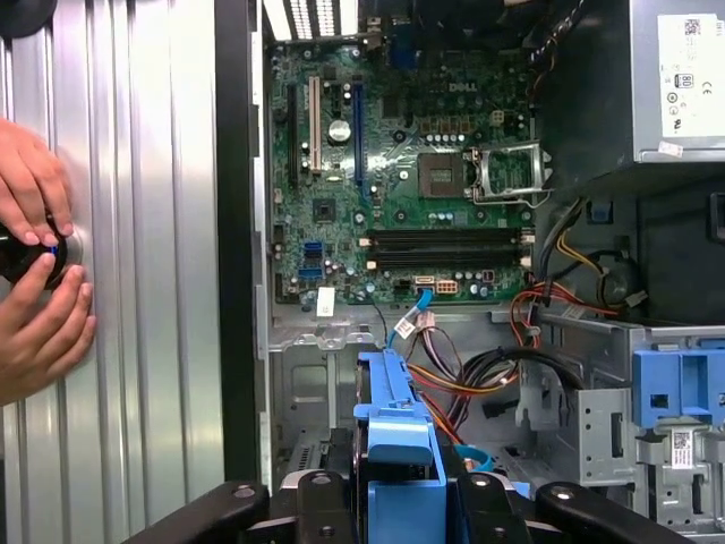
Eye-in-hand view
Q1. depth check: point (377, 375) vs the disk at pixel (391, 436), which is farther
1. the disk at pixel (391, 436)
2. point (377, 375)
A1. 2. point (377, 375)

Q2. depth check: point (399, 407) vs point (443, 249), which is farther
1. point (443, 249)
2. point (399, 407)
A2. 1. point (443, 249)

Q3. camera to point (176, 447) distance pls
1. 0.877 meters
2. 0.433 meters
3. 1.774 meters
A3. 2. 0.433 meters

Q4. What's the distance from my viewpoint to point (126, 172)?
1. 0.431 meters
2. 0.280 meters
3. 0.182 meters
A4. 1. 0.431 meters

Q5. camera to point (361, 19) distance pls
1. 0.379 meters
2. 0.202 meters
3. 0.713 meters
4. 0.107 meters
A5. 1. 0.379 meters

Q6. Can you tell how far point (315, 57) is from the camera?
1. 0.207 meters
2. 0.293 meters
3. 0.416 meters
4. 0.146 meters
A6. 3. 0.416 meters

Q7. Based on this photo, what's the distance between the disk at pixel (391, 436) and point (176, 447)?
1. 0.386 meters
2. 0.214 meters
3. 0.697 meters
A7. 1. 0.386 meters

